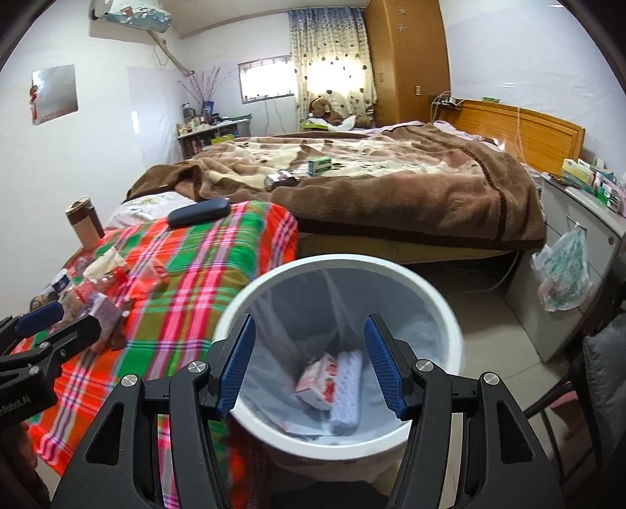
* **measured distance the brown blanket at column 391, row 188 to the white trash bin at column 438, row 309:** 0.49 m
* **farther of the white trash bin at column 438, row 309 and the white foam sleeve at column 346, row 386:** the white foam sleeve
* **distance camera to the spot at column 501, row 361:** 0.57 m
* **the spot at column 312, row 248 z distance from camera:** 0.68 m
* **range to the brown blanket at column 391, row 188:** 0.62 m
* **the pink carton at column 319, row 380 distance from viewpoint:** 0.29 m
